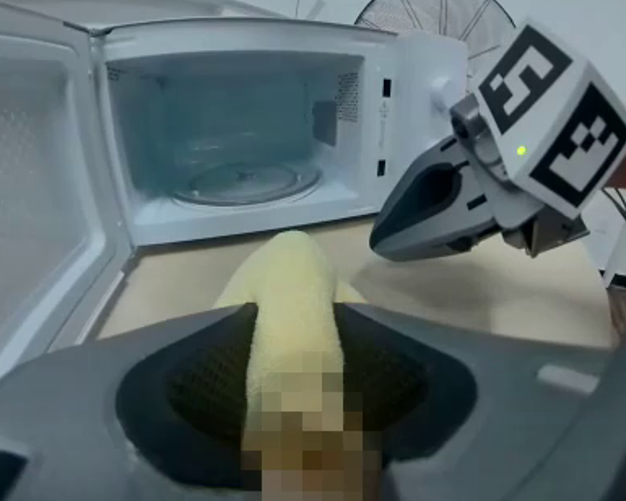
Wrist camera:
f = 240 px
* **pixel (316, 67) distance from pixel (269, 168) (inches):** 7.5
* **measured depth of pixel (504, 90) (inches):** 3.9
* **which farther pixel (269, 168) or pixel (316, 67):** pixel (269, 168)
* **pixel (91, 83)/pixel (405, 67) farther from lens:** pixel (405, 67)
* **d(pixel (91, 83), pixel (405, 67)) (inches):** 13.0
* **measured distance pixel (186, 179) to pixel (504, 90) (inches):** 16.2
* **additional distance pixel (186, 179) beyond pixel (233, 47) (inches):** 7.3
